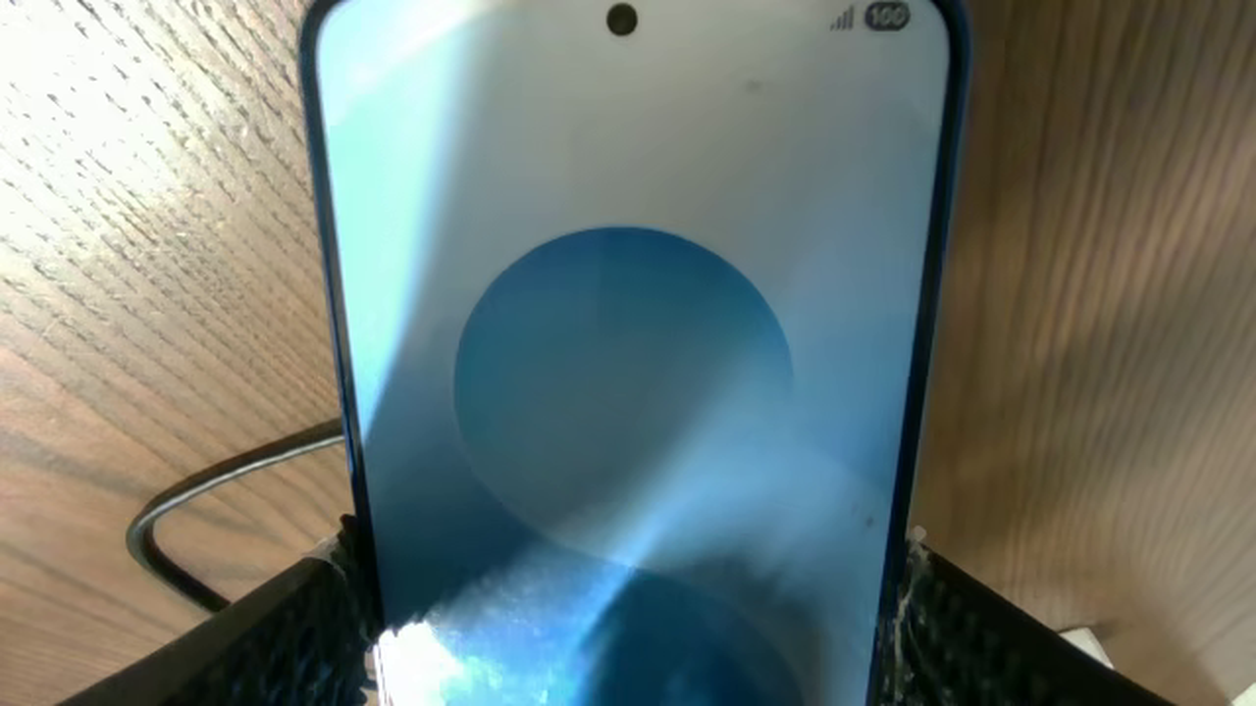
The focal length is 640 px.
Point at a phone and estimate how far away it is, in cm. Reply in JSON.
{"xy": [634, 179], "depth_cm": 7.3}
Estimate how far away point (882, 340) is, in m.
0.078
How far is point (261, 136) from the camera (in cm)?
12.3
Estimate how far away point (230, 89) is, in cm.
11.6
